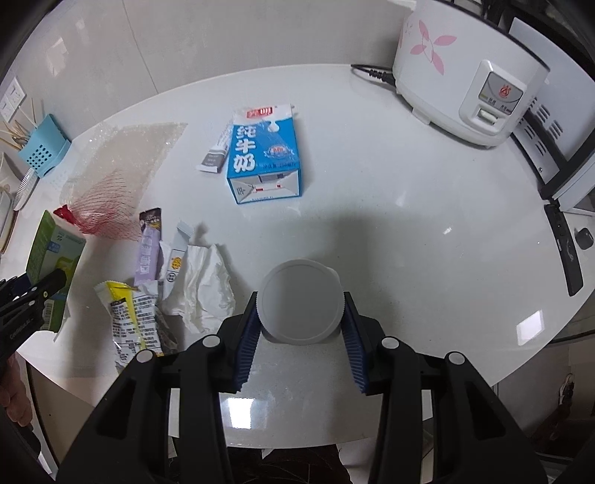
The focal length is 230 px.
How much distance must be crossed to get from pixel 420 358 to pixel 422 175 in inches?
9.06

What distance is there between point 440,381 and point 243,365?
2.74 inches

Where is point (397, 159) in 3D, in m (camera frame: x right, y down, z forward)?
(0.114, -0.101, 0.246)

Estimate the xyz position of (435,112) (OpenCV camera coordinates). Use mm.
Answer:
(183, -179, 240)

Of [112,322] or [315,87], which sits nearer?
[112,322]

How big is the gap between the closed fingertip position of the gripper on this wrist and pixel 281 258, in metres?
0.077

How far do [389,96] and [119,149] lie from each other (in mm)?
465

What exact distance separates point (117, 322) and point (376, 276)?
0.246 meters

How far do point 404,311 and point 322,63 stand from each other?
1.459 feet

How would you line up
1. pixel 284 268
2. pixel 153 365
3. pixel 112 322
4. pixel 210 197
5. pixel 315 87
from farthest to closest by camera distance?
pixel 315 87 → pixel 210 197 → pixel 112 322 → pixel 284 268 → pixel 153 365

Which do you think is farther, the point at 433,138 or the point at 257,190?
the point at 433,138

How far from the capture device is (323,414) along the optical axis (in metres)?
0.147

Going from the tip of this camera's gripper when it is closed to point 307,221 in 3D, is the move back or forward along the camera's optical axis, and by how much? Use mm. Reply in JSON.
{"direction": "forward", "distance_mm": 84}

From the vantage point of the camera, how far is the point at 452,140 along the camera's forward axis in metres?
0.267

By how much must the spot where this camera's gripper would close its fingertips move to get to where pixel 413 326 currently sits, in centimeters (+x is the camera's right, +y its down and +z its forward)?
(9.5, 3.5, 4.4)

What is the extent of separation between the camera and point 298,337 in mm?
87

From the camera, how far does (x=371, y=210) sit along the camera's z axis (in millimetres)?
218

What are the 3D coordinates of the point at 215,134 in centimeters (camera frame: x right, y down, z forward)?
(-11.8, -14.6, 26.8)

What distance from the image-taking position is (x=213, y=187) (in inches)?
9.15

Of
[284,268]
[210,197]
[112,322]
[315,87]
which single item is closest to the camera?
[284,268]

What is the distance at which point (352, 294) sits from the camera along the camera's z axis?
0.186 m

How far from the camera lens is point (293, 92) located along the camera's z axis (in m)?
0.304

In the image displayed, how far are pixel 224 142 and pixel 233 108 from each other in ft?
0.304

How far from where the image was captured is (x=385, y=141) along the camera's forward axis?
257 mm

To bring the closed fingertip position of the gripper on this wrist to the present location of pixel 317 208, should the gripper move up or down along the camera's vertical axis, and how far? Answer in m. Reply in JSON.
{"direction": "up", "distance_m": 0.070}

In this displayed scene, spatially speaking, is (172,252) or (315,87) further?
(315,87)

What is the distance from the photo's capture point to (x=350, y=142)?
0.255 metres
